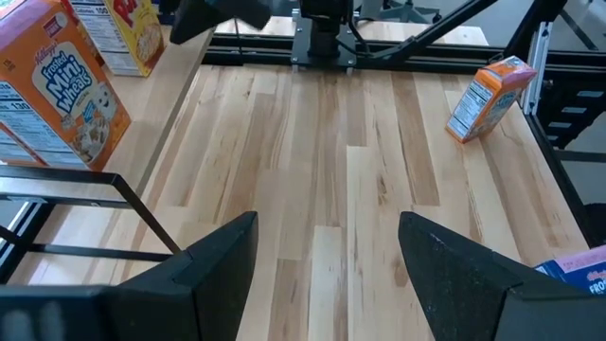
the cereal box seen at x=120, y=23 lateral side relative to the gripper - left
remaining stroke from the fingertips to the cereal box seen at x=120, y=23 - 10 in
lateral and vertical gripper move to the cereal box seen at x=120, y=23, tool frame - 8 in to the left / 4 in up
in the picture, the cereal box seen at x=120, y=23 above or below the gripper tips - above
